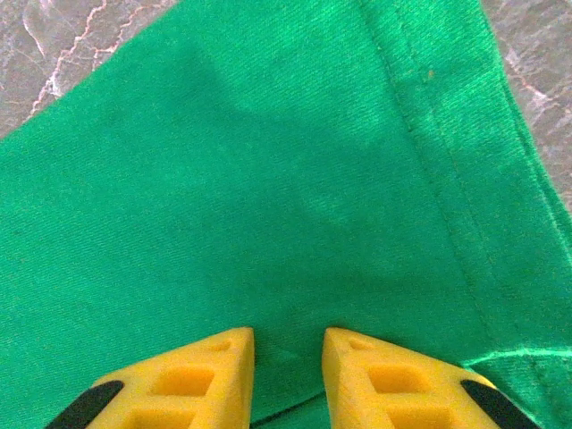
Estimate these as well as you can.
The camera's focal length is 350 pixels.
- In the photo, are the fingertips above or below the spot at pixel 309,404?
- above
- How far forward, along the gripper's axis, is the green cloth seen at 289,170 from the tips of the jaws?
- 1.4 cm
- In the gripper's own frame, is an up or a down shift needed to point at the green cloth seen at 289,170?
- up
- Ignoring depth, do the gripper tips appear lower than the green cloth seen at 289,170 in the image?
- yes
